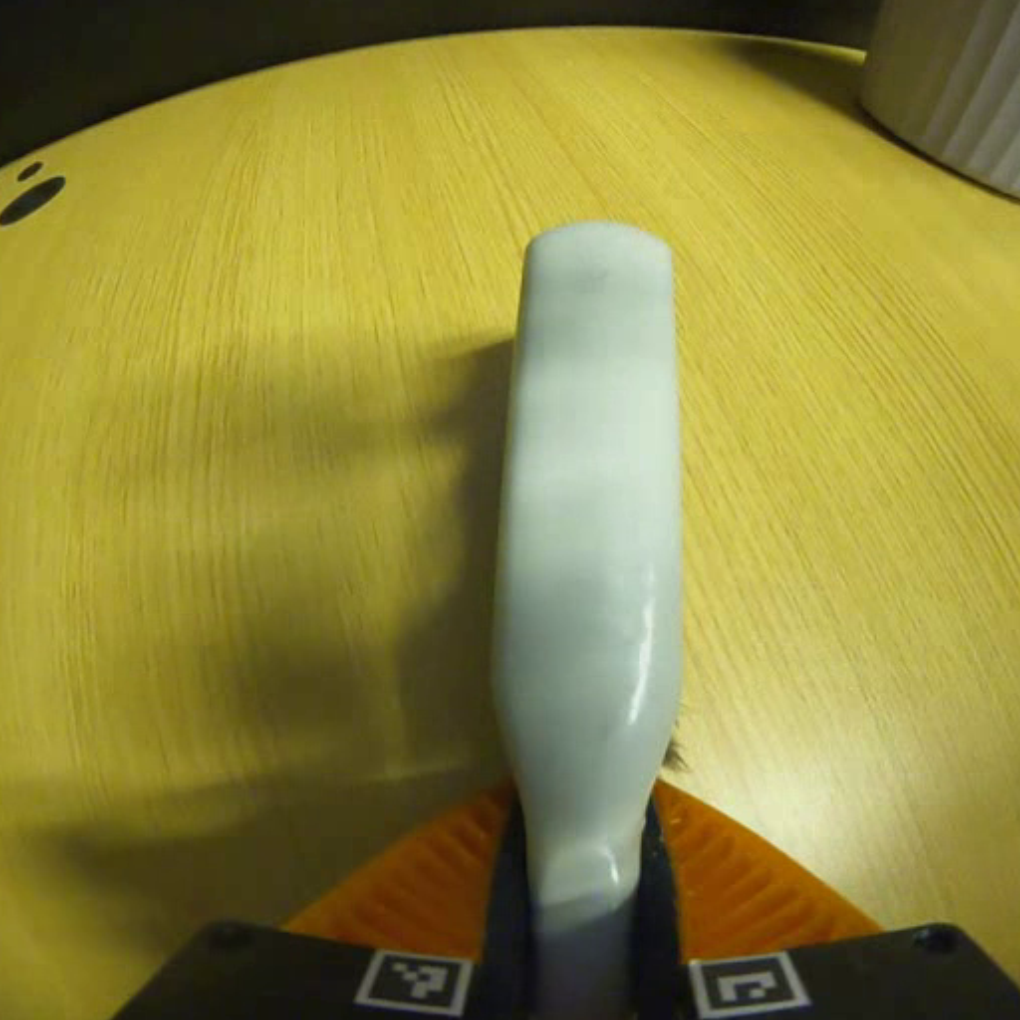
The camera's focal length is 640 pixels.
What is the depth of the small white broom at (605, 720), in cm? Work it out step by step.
Real span ≈ 3.1 cm
Edge pixels: (501, 718), (675, 722)
Span in pixels = √((675 − 501)² + (722 − 718)²) = 174 px
Distance = focal length × real span ÷ span in pixels = 640 × 3.1 ÷ 174 = 11.4 cm
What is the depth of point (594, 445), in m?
0.120
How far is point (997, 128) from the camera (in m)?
0.212
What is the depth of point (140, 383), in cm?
18.4
